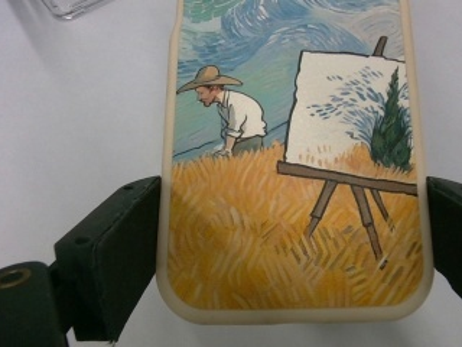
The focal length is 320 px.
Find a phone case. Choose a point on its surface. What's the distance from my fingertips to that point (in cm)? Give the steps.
Where the fingertips would meet: at (289, 191), depth ≈ 11.2 cm
Phone case: at (293, 245), depth ≈ 8.0 cm
Ahead = object depth - fingertip depth = 8.0 - 11.2 = -3.2 cm
Right of the fingertips ≈ -0.1 cm
Down from the fingertips ≈ 1.2 cm
Total distance = √(ahead² + right² + down²) = √((-3.2)² + (-0.1)² + 1.2²) = 3.4 cm
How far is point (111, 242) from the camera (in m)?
0.064
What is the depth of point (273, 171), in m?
0.084
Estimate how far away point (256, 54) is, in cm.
9.1
